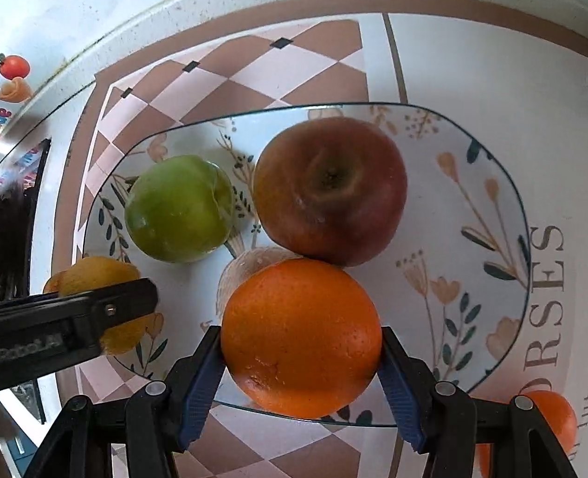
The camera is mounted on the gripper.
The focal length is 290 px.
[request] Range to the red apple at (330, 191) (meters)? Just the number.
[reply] 0.10
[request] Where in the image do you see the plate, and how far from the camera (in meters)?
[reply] (506, 202), 0.11 m
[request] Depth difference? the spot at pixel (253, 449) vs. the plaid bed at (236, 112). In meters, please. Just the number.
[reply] can't see any plaid bed
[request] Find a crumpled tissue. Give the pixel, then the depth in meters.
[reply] not in view
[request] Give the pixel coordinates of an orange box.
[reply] no orange box in view
